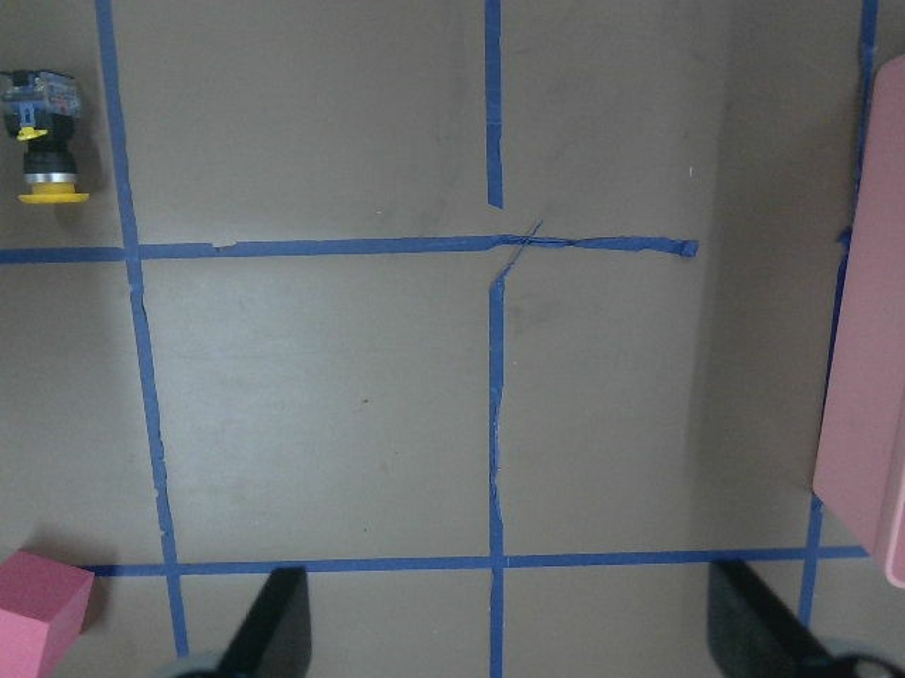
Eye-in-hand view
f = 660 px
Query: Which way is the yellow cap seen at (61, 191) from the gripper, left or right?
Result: left
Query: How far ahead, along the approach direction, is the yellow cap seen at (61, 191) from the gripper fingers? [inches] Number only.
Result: 10.1
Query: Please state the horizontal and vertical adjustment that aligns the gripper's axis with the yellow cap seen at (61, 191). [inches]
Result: 10.2 to the left, 4.9 up
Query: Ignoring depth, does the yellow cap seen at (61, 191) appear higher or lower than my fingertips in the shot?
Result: higher
